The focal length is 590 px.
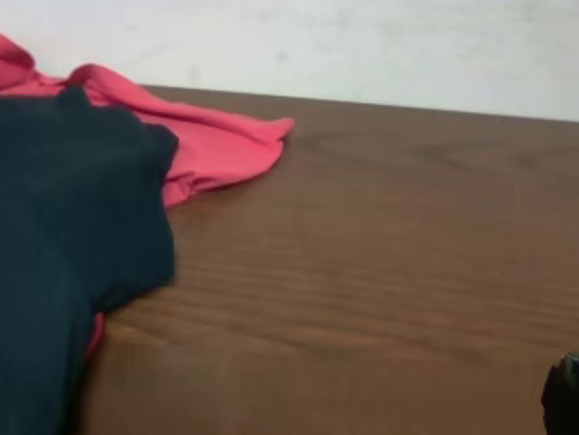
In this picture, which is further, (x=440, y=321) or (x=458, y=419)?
(x=440, y=321)

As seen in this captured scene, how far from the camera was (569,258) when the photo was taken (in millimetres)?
432

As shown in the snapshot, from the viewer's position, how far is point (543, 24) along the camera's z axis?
58.5 centimetres

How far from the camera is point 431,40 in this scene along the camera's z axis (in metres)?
0.589

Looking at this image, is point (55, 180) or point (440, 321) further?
point (440, 321)

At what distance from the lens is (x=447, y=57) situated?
0.599 meters

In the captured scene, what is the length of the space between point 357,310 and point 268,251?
7.4 cm

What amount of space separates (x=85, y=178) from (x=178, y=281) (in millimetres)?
83

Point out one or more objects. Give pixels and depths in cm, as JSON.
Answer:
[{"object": "red shirt", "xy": [214, 140], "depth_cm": 50.2}]

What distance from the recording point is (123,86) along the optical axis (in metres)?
0.526

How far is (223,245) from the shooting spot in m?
0.397

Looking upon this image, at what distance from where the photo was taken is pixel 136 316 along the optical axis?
0.334 m

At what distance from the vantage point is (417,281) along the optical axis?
15.36 inches

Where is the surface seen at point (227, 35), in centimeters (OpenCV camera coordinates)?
(-6.3, -18.2, 57.6)

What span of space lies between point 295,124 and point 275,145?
6.9 cm

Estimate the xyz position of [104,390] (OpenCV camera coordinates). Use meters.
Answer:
(-0.091, 0.085, 0.292)

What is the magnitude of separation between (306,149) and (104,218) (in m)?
0.239

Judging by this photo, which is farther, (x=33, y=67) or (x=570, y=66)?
(x=570, y=66)
